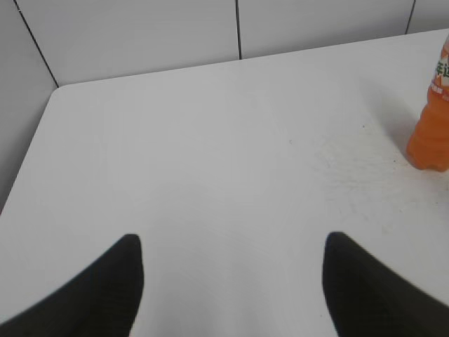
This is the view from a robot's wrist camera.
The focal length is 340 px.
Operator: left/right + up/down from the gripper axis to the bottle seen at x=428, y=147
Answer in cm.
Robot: Right by 26.2 centimetres, then down by 7.7 centimetres
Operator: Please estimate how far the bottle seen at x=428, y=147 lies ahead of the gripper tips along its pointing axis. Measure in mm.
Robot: 333 millimetres
